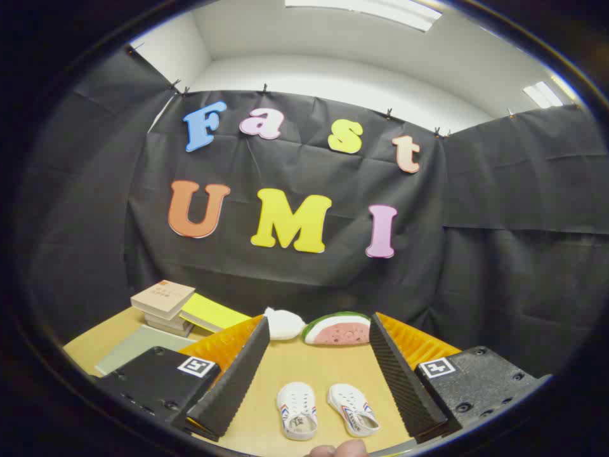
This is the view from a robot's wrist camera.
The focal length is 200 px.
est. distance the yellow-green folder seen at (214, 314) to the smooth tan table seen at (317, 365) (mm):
396
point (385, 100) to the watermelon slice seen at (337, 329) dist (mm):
1520
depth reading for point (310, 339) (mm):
636
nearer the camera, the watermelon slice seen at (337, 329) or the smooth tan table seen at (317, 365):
smooth tan table
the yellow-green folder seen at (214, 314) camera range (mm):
603
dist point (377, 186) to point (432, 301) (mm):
833
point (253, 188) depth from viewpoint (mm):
932
